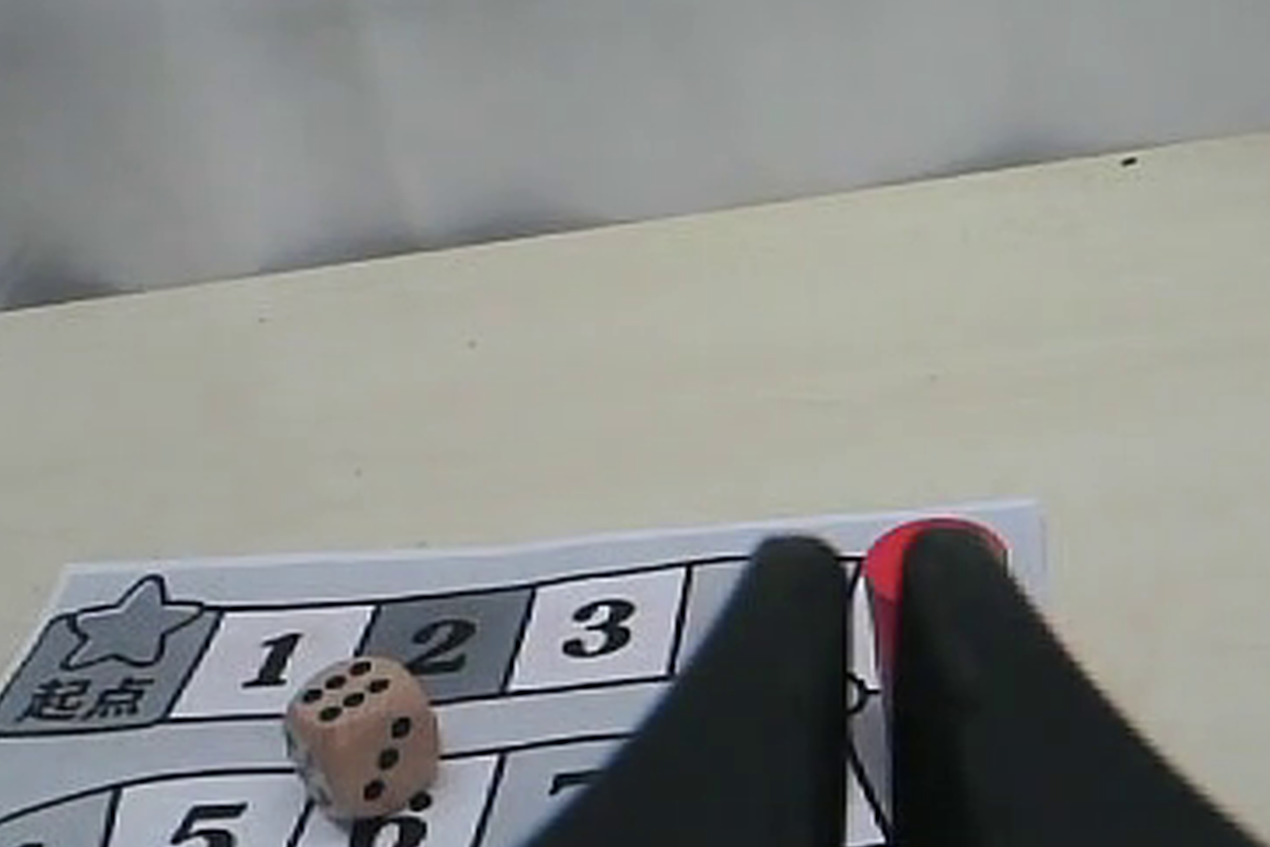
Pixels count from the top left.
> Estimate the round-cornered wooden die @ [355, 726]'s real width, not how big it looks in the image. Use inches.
Approximately 1.3 in
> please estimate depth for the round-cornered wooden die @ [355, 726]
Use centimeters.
Approximately 41.2 cm
